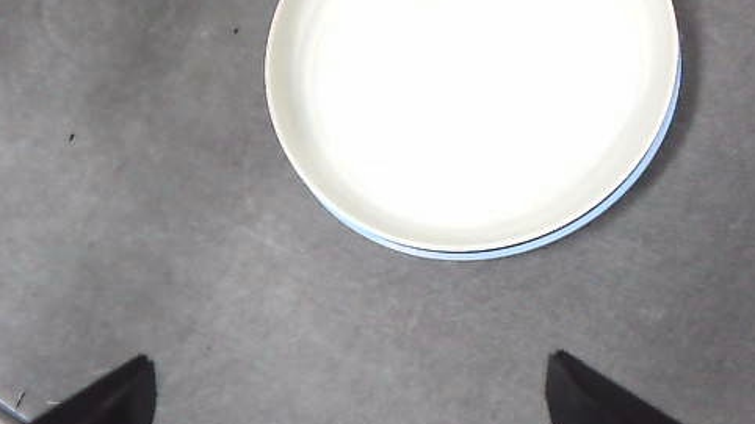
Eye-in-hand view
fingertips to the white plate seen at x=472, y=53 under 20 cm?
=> No
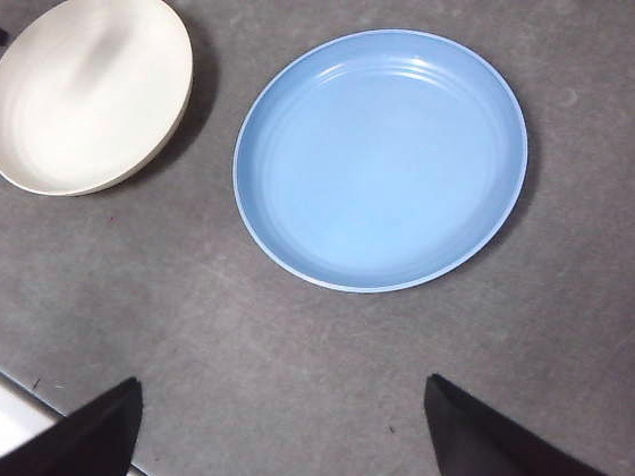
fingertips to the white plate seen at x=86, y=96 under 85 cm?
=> Yes
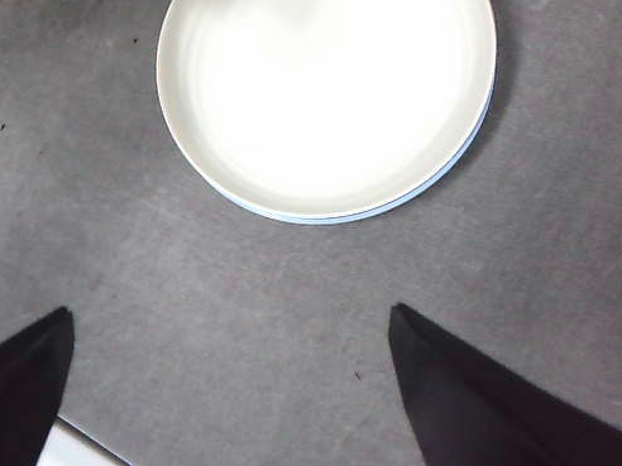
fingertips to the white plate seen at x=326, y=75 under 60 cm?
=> Yes
